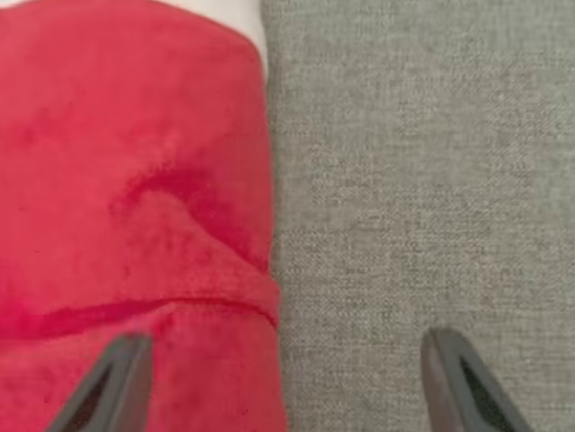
> Estimate depth: point x=105, y=134.
5 in
> Can you see whether point x=286, y=20 or point x=243, y=381 is farther from the camera?
Point x=286, y=20
> How far is point x=381, y=58 located from point x=105, y=134?
3 in
